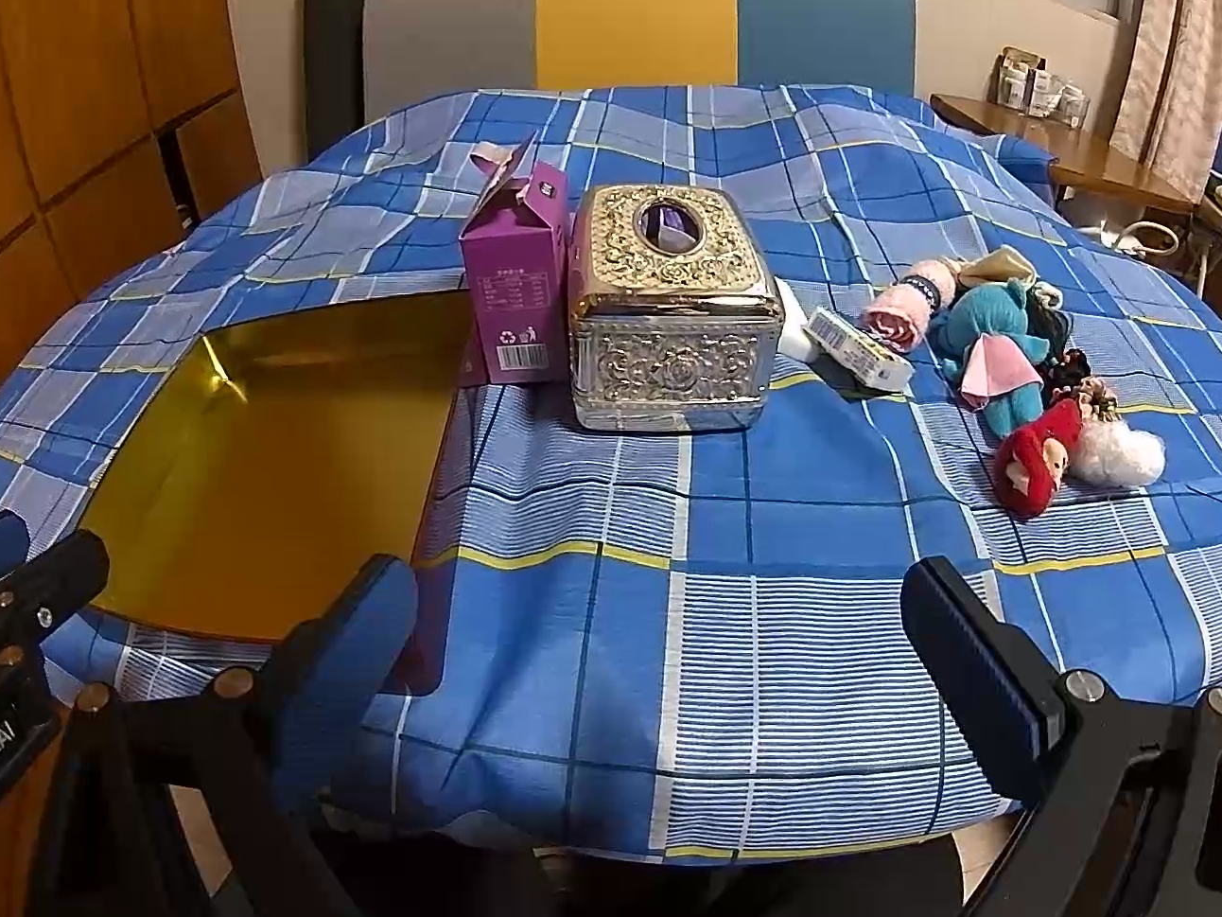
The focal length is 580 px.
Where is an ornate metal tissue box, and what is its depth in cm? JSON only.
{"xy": [674, 312], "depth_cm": 31.2}
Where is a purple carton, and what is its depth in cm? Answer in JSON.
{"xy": [512, 239], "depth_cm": 33.7}
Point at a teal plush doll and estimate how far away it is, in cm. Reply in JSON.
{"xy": [985, 346], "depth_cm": 39.9}
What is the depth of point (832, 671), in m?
0.246
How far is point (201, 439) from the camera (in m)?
0.366
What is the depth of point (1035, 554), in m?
0.289
